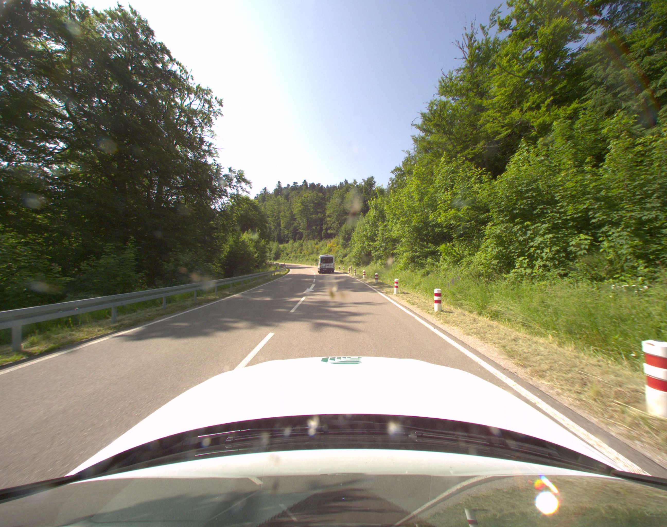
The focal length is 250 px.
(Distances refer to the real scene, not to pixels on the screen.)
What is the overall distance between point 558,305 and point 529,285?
3.10m

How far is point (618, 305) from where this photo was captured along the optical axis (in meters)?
4.34

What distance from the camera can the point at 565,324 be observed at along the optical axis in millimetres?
5111

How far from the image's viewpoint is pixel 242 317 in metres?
7.26

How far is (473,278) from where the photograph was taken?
10191 millimetres

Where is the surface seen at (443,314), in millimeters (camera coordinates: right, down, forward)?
(2918, 1438, 6896)

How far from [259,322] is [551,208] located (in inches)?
400

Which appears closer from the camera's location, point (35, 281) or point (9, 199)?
point (35, 281)

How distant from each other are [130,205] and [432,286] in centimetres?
2644

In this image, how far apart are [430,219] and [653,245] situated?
429 inches

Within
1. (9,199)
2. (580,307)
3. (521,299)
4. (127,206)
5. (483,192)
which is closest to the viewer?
(580,307)

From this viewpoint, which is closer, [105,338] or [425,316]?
[105,338]

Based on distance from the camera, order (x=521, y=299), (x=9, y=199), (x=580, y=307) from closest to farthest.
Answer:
(x=580, y=307) → (x=521, y=299) → (x=9, y=199)

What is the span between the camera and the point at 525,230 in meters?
9.97

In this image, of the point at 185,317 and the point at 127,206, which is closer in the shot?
the point at 185,317

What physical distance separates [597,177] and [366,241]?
98.8ft

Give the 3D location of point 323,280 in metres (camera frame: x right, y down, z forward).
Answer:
(-1.21, 1.57, 21.09)

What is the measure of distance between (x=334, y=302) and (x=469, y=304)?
4.81 m

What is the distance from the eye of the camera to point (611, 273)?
6355mm

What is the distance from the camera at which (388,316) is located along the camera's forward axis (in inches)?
280

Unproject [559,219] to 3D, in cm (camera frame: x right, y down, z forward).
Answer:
(715, -137, 806)

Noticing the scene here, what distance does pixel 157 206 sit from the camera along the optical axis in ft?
77.7

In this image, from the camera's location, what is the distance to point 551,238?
821cm
